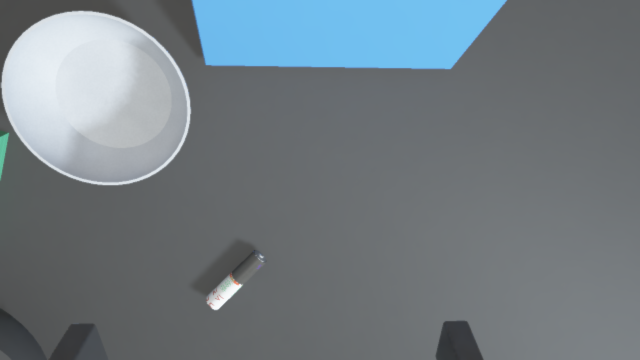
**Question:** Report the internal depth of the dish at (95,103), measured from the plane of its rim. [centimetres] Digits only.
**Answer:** 2.3

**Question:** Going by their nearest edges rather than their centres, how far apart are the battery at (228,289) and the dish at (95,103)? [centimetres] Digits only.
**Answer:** 7.7

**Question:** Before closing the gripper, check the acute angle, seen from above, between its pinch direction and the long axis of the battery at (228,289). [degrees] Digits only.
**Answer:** 45

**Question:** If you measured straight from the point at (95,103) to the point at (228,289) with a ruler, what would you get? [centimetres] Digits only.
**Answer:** 12.6

